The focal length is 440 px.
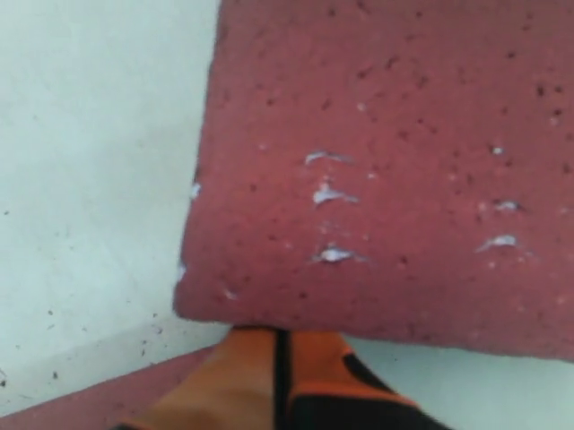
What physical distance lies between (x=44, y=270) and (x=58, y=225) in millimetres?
15

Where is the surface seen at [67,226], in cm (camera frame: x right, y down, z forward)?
(-6.7, 0.9, 13.7)

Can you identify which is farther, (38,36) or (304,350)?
(38,36)

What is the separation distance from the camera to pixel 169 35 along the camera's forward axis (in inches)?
5.01

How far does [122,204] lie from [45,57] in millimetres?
47

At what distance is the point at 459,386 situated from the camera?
0.539ft

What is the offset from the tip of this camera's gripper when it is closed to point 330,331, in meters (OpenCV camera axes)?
(0.009, -0.005, -0.031)

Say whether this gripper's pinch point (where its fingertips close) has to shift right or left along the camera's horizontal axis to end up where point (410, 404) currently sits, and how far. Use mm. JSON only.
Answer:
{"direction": "right", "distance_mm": 19}

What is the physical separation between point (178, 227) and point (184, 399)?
0.080 metres

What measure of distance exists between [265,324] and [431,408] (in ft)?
0.359

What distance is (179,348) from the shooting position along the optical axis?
5.77 inches

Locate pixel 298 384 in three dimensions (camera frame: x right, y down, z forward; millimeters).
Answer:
(2, 30, 71)

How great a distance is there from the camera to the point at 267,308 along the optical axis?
85 mm

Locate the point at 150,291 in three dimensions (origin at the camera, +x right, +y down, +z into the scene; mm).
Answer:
(-44, 31, 144)

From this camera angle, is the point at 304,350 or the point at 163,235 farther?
the point at 163,235

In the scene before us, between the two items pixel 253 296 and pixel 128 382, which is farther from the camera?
pixel 128 382

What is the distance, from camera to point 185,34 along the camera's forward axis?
0.127m

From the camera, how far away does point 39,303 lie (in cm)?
14.0

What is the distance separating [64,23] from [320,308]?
106mm

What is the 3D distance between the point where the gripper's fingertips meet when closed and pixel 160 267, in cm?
4.6

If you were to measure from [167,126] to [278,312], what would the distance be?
73 mm

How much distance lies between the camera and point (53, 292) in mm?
140

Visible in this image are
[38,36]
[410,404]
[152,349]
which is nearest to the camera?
[410,404]

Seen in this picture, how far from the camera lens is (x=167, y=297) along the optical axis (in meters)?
0.144

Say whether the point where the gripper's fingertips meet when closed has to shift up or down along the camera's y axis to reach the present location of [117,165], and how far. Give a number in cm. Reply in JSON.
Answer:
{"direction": "up", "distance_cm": 4.1}

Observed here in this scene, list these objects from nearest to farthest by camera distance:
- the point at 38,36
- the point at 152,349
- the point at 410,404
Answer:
the point at 410,404 → the point at 38,36 → the point at 152,349

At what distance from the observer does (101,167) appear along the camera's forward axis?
0.440ft
